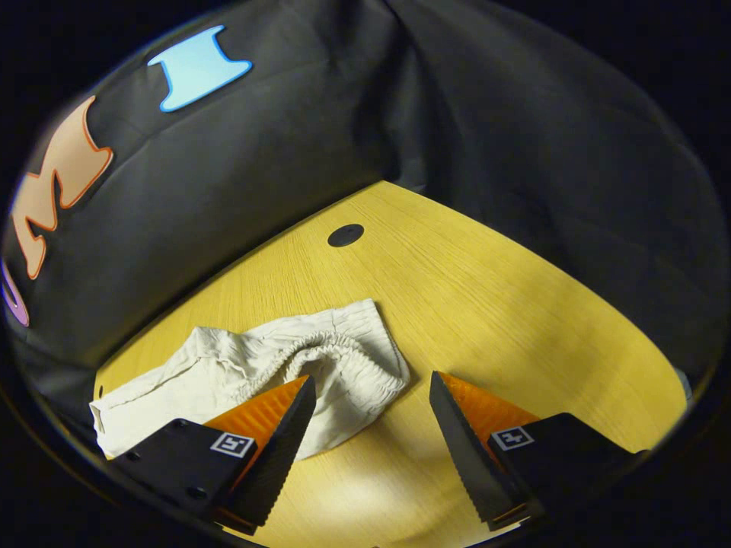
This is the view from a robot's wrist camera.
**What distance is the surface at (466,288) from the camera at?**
0.213 m

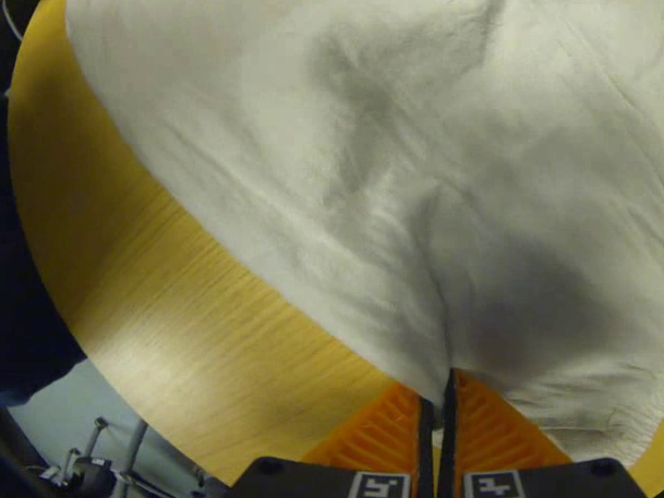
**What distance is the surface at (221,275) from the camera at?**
0.147 m

